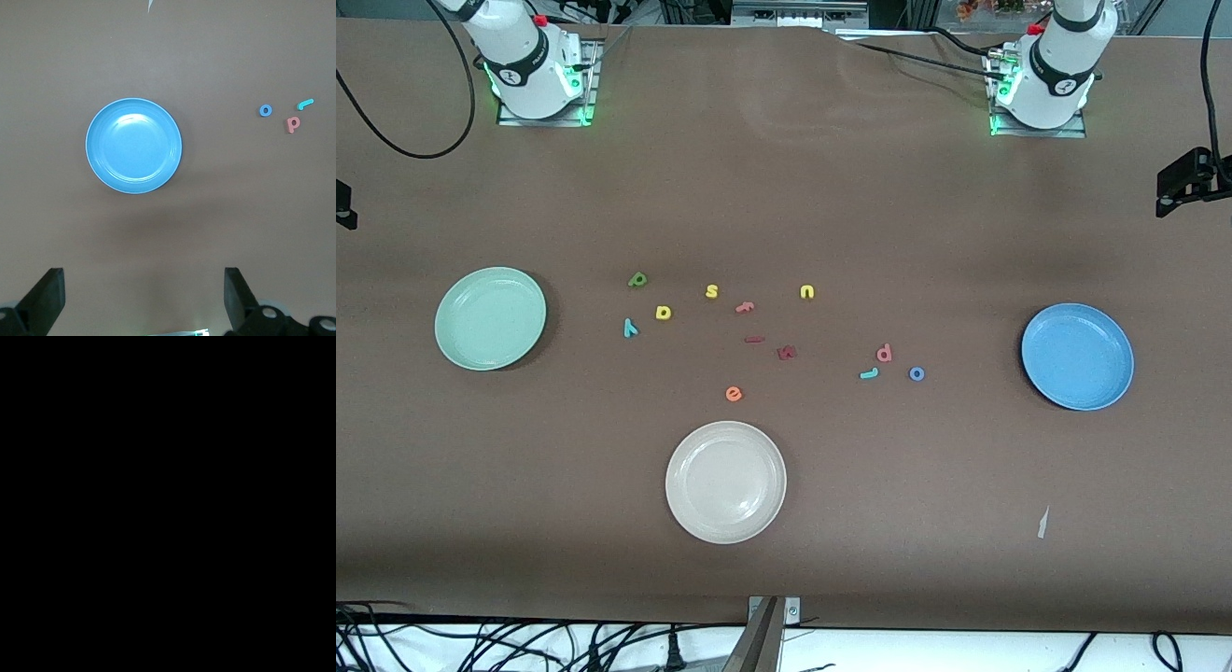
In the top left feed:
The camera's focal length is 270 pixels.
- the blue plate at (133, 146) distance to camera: 572 mm.
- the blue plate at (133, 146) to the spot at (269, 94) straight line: 301 mm.
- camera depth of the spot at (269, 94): 566 mm.
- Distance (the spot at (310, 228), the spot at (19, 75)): 715 mm.
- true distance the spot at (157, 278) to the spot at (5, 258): 359 mm.
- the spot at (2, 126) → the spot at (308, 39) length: 656 mm.
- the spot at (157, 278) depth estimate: 634 mm.
